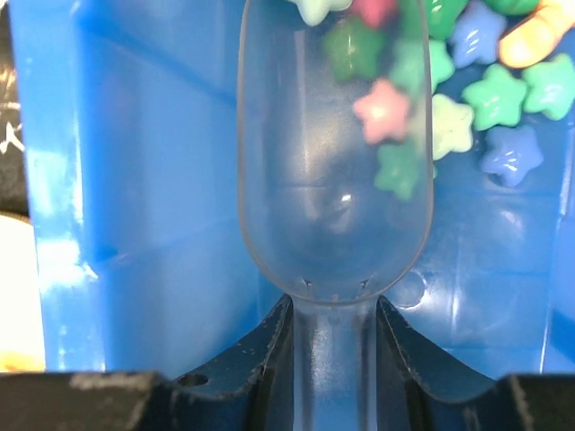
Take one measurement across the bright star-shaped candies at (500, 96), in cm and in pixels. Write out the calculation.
True size ≈ 2.5 cm
Endpoints: (473, 122), (519, 80)
Apparent size = sqrt((519 - 473)^2 + (122 - 80)^2) = 62 px
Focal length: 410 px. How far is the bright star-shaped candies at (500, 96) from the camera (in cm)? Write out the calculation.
Distance = focal length * true size / apparent size = 410 * 2.5 / 62 = 16.5 cm
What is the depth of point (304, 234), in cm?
12.6
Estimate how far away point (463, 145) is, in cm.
16.8
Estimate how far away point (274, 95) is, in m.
0.124
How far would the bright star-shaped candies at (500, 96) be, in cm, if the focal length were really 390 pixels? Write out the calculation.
Distance = focal length * true size / apparent size = 390 * 2.5 / 62 = 15.7 cm
